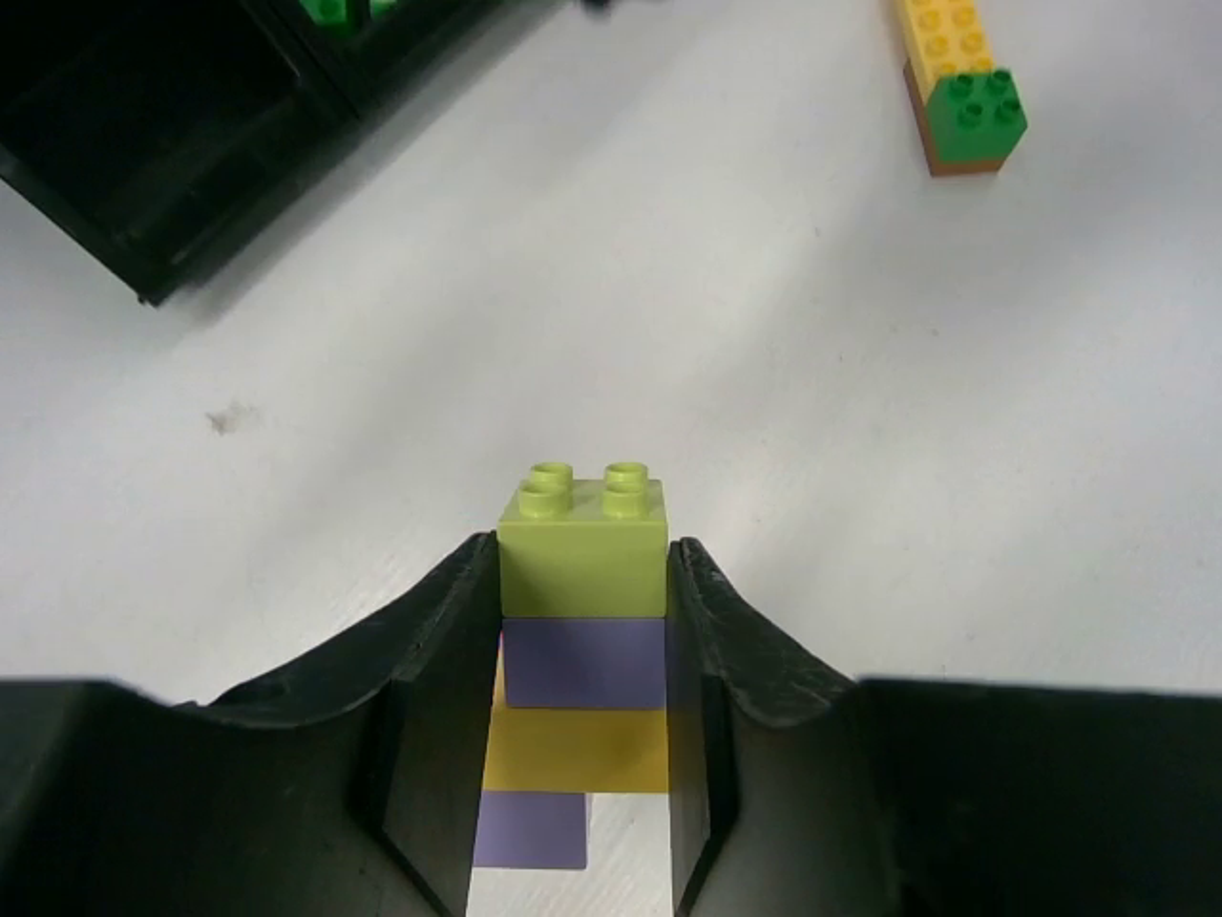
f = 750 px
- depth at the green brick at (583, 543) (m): 0.137
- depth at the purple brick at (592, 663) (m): 0.142
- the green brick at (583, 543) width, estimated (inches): 1.2
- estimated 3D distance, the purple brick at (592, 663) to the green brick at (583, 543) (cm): 2.4
